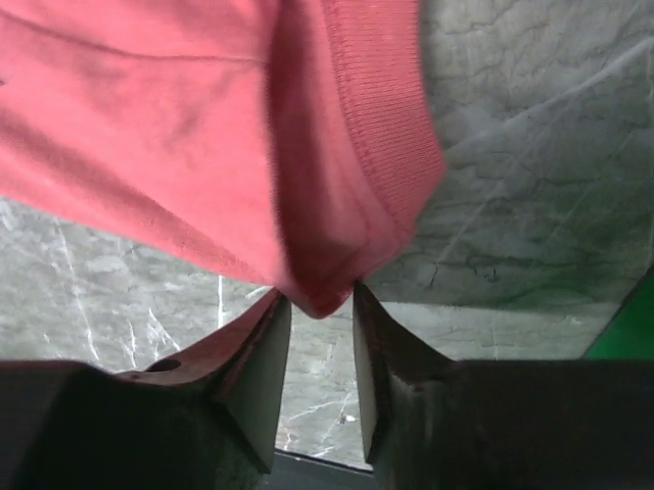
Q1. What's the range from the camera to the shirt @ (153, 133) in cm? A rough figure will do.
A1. 12 centimeters

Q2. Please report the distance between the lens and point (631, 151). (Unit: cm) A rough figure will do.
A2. 9 centimeters

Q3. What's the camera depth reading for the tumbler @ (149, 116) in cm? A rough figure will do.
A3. I can't answer that: there isn't a tumbler in the photo.

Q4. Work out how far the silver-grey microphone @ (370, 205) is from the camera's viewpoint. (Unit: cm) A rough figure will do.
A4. I don't see any silver-grey microphone in this image.

